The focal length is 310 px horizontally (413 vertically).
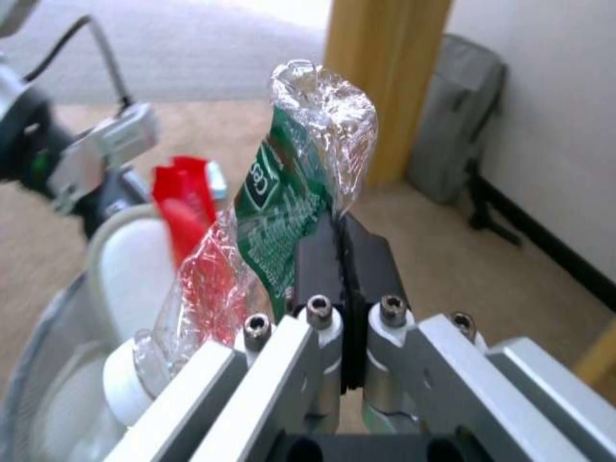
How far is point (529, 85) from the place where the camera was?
91.6cm

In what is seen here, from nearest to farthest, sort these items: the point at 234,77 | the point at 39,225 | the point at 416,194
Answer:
the point at 39,225, the point at 416,194, the point at 234,77

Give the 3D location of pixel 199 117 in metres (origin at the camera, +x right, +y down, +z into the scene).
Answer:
(-0.453, -0.353, 1.290)

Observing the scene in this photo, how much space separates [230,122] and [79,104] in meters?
0.587

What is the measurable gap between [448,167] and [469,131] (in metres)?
0.104

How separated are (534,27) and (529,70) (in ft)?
0.280

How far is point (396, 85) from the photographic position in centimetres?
101.1

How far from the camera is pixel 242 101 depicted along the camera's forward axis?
1464 millimetres

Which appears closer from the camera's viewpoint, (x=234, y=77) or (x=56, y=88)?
(x=56, y=88)

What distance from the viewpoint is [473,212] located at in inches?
42.87

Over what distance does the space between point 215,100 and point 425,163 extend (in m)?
0.935

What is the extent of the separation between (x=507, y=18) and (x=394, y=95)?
0.368 metres

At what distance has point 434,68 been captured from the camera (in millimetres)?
1033

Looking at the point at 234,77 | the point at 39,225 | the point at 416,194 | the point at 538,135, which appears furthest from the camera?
the point at 234,77

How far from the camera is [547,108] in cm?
88.6

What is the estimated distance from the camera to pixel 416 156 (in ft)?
3.614

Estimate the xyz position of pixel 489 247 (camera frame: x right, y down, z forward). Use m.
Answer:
(0.573, 0.041, 0.977)

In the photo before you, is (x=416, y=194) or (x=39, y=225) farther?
(x=416, y=194)

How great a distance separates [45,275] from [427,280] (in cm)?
90.1

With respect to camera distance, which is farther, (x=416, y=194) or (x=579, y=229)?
(x=416, y=194)

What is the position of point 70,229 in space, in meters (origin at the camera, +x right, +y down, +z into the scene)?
(-0.588, -0.001, 0.762)

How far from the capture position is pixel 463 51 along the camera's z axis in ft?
3.288

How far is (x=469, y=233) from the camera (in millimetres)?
1011
